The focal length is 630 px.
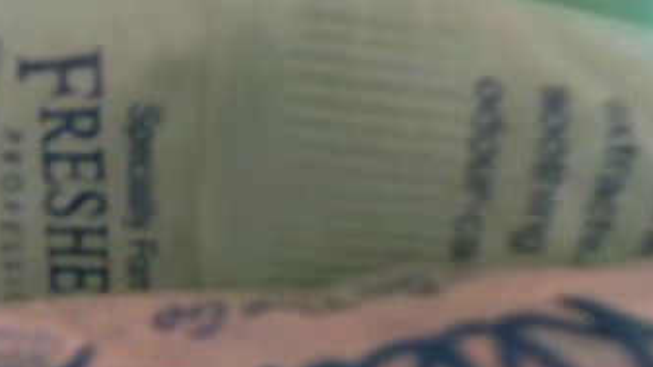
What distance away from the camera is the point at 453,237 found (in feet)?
0.413

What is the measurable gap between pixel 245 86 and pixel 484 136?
0.156 feet

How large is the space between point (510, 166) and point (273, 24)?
0.054m

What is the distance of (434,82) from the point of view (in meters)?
0.124

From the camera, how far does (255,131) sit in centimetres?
12.0

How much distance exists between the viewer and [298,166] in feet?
0.397

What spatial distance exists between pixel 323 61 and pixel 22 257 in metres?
0.070

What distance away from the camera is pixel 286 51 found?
0.394 feet

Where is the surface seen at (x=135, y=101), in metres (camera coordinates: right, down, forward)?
(-0.037, -0.016, 0.120)

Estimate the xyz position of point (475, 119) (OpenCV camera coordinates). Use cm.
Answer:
(2.9, -1.3, 12.5)

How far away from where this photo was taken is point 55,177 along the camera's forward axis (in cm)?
11.8

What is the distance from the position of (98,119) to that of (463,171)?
0.071 m

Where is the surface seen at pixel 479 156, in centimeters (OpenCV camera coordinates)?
(2.9, -0.5, 12.5)

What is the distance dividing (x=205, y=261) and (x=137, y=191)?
19 millimetres

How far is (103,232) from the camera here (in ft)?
0.398

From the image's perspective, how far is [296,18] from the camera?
121 mm

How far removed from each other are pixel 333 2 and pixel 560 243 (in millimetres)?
65

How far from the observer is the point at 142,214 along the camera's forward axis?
0.401 ft
